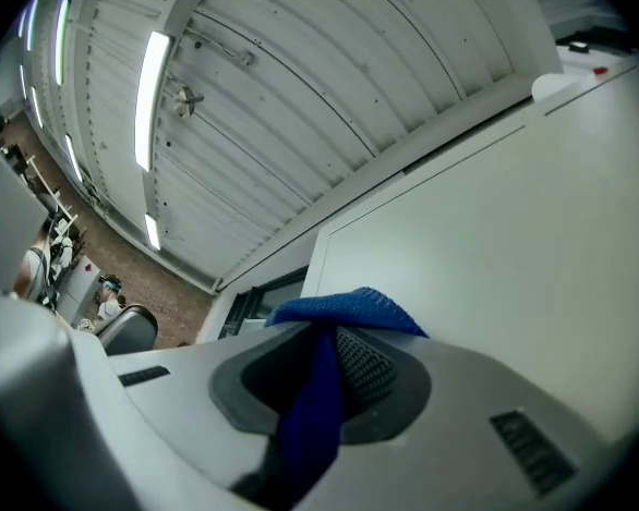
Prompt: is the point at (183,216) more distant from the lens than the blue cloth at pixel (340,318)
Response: Yes.

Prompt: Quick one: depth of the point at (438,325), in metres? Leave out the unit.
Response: 0.078

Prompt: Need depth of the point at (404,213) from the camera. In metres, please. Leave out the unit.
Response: 0.142

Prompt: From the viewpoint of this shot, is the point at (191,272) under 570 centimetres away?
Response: Yes.

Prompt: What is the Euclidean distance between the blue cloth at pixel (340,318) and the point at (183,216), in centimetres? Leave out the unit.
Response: 294.8

